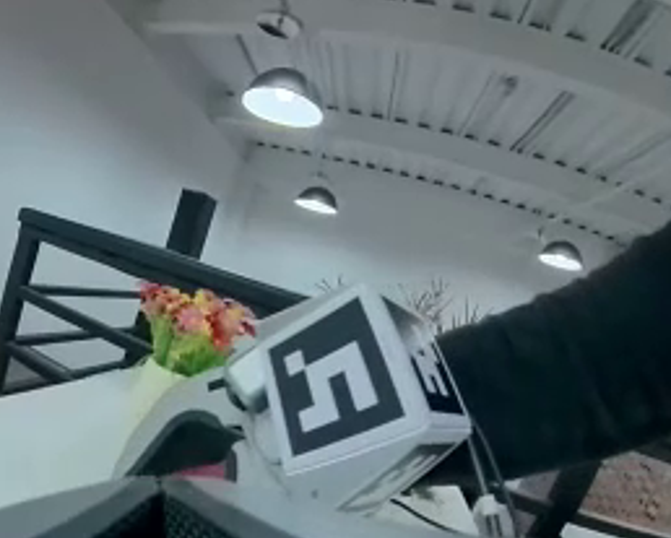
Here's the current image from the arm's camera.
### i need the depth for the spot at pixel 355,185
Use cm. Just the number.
742.4

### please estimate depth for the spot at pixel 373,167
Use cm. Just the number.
745.7

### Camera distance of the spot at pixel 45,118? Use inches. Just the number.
112.5

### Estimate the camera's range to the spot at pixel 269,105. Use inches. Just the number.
132.8

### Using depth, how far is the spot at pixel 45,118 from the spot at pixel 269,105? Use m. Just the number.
2.146

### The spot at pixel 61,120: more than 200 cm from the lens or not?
yes

